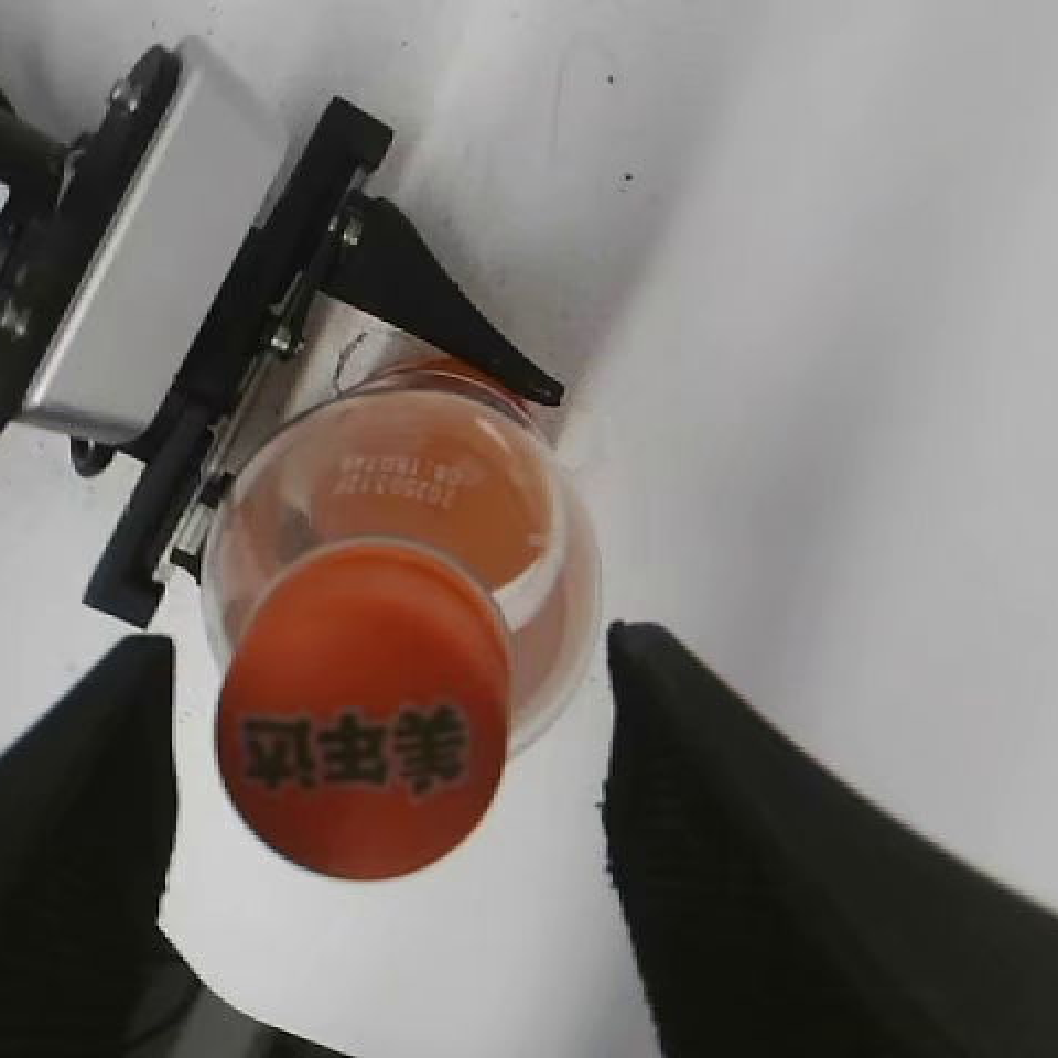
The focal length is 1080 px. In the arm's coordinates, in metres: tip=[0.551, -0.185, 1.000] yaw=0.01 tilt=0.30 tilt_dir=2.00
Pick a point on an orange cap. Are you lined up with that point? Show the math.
Orange cap: at (360, 737)
Going straight down, the gripper lands at: (393, 715)
Error right in the picture ≈ -0.001 m
Error up in the picture ≈ 0.005 m (measured in the arm's xy plane; from this camera angle, the point appears below the landing spot)
Picture right, in the arm's axes = (cos(yaw), sin(yaw)) = (cos(0.01), sin(0.01)) = (1.000, 0.010)
Picture up, in the arm's axes = (-sin(yaw), cos(yaw)) = (-0.010, 1.000)
Move = error right × picture right + error up × picture up = -0.001 × (1.000, 0.010) + 0.005 × (-0.010, 1.000) = (-0.001, 0.005) m
New position = tip + move = (0.551, -0.185) + (-0.001, 0.005) = (0.550, -0.180) m
Distance to move = √((-0.001)² + 0.005²) = 0.005 m
Lined up (within 0.02 m)? 0.005 < 0.02, so yes
